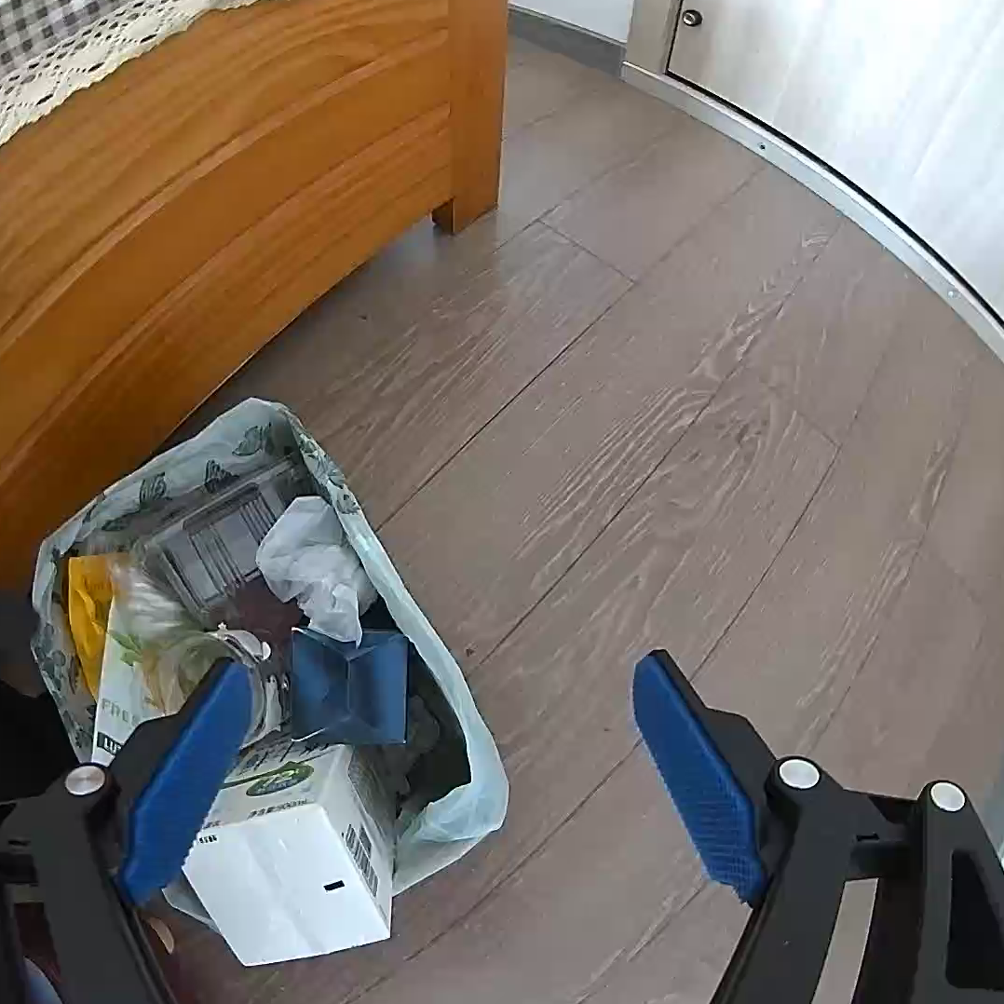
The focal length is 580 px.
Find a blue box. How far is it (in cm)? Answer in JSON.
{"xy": [355, 680], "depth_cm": 27.5}
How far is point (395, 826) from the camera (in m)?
0.275
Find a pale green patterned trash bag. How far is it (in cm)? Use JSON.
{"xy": [420, 631], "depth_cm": 25.8}
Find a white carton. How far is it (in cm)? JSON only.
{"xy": [299, 860], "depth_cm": 18.8}
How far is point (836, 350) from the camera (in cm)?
53.1
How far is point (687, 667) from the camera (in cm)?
43.8
